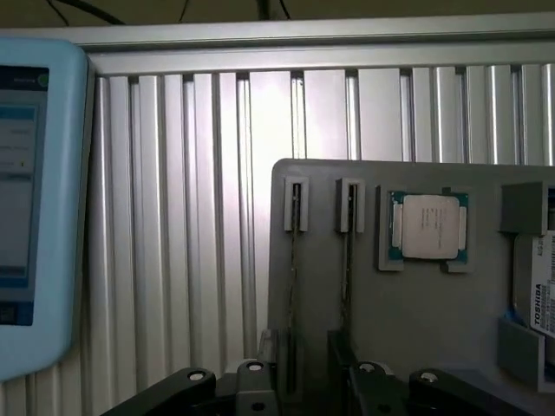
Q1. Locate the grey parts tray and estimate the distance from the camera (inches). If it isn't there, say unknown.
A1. (416, 329), 9.4 inches

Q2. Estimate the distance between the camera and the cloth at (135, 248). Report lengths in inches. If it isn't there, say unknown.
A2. unknown

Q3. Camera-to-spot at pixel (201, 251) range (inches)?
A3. 9.8 inches

